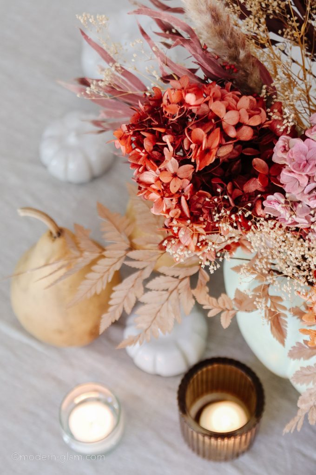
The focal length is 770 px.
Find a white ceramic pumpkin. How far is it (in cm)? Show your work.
Pixel: (170, 346)
Endpoints: (134, 360), (207, 332)
Span in pixels = sqrt((207 - 134)**2 + (360 - 332)**2) = 78 px
True span ~ 6.6 cm
Distance = focal length * true span / span in pixels = 770 * 6.6 / 78 = 65.2 cm
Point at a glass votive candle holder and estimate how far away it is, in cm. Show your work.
Pixel: (220, 408)
Endpoints: (217, 460), (222, 357)
Span in pixels = sqrt((222 - 217)**2 + (460 - 357)**2) = 103 px
True span ~ 8.3 cm
Distance = focal length * true span / span in pixels = 770 * 8.3 / 103 = 62.0 cm
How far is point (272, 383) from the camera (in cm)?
65.8
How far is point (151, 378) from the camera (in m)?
0.667
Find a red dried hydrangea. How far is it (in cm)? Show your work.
Pixel: (200, 156)
Endpoints: (156, 87), (246, 230)
Span in pixels = sqrt((246 - 156)**2 + (230 - 87)**2) = 169 px
True span ~ 10.1 cm
Distance = focal length * true span / span in pixels = 770 * 10.1 / 169 = 46.0 cm
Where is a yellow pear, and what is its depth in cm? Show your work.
Pixel: (55, 297)
Endpoints: (26, 208), (74, 346)
Span in pixels = sqrt((74 - 26)**2 + (346 - 208)**2) = 146 px
True span ~ 12.0 cm
Distance = focal length * true span / span in pixels = 770 * 12.0 / 146 = 63.3 cm
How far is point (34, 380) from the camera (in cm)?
66.8
